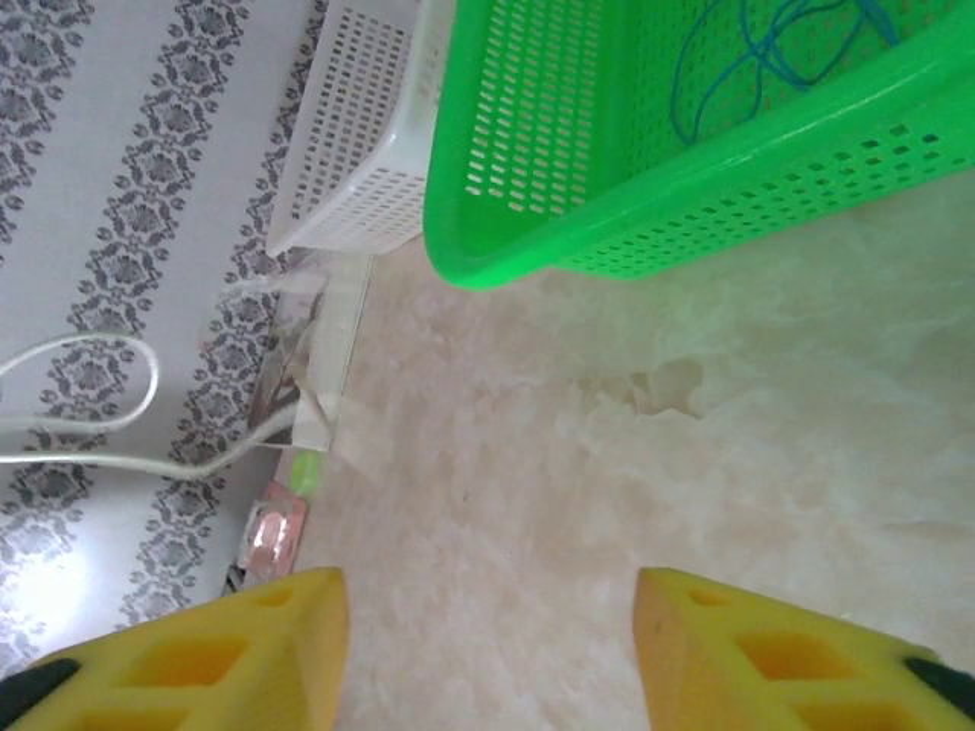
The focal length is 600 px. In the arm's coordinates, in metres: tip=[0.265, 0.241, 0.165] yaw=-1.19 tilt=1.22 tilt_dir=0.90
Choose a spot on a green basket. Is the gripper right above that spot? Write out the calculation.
Green basket: at (564, 168)
Spot straight below the gripper: (908, 640)
Gap right in the image ≈ -0.082 m
Gap up in the image ≈ 0.241 m
Image right, in the arm's axes = (cos(yaw), sin(yaw)) = (cos(-1.19), sin(-1.19)) = (0.372, -0.928)
Image up, in the arm's axes = (-sin(yaw), cos(yaw)) = (0.928, 0.372)
Move = gap right · image right + gap up · image up = -0.082 · (0.372, -0.928) + 0.241 · (0.928, 0.372) = (0.193, 0.166) m
Goal = tip + move = (0.265, 0.241) + (0.193, 0.166) = (0.458, 0.407) m
Distance to move = √(0.193² + 0.166²) = 0.255 m
Lined up (within 0.02 m)? 0.255 ≥ 0.02, so no
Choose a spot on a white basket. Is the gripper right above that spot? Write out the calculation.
White basket: at (354, 178)
Spot straight below the gripper: (908, 640)
Gap right in the image ≈ -0.192 m
Gap up in the image ≈ 0.277 m
Image right, in the arm's axes = (cos(yaw), sin(yaw)) = (cos(-1.19), sin(-1.19)) = (0.372, -0.928)
Image up, in the arm's axes = (-sin(yaw), cos(yaw)) = (0.928, 0.372)
Move = gap right · image right + gap up · image up = -0.192 · (0.372, -0.928) + 0.277 · (0.928, 0.372) = (0.186, 0.281) m
Goal = tip + move = (0.265, 0.241) + (0.186, 0.281) = (0.451, 0.522) m
Distance to move = √(0.186² + 0.281²) = 0.337 m
Lined up (within 0.02 m)? 0.337 ≥ 0.02, so no
